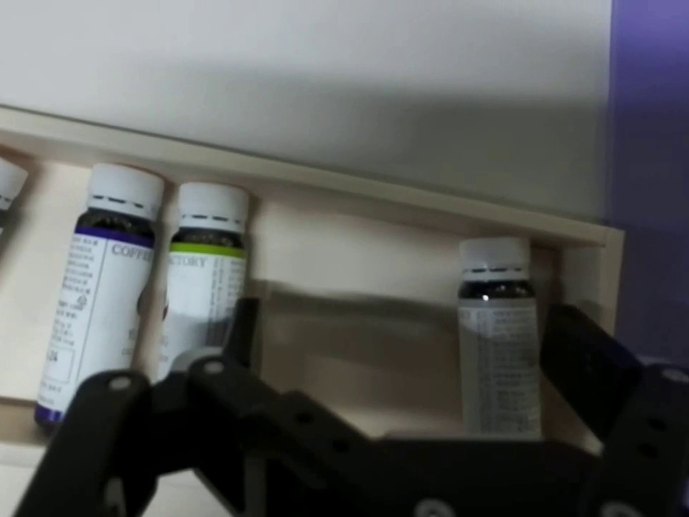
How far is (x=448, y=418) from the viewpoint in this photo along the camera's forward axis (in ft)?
0.606

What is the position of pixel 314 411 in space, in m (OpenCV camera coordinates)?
(-0.005, 0.027, 0.094)

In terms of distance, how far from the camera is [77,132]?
0.475 feet

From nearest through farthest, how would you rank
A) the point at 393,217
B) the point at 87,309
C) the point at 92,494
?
1. the point at 92,494
2. the point at 87,309
3. the point at 393,217

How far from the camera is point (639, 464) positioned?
0.276ft

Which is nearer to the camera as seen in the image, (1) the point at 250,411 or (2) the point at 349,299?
(1) the point at 250,411

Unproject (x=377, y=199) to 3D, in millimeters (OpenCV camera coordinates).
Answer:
(10, -17, 158)

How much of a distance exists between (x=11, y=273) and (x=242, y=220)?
0.077 metres

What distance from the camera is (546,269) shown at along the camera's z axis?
0.627 feet

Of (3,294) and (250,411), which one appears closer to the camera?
(250,411)

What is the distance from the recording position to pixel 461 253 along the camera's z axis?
18.0 centimetres

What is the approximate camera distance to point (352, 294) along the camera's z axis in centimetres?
18.1

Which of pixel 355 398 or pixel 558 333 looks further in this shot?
pixel 355 398

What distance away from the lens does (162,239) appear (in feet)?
0.546

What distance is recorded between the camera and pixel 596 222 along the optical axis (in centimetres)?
19.9

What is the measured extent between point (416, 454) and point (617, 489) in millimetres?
30

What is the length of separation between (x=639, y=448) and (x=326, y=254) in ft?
0.362

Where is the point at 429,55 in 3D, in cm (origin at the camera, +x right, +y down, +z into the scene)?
(3.0, -7.2, 19.1)

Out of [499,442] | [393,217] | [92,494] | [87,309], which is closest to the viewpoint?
[92,494]

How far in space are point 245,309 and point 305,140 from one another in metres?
0.068

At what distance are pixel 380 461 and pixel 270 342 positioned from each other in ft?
0.329

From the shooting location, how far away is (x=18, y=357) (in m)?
0.162

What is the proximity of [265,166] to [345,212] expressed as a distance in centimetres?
3.6
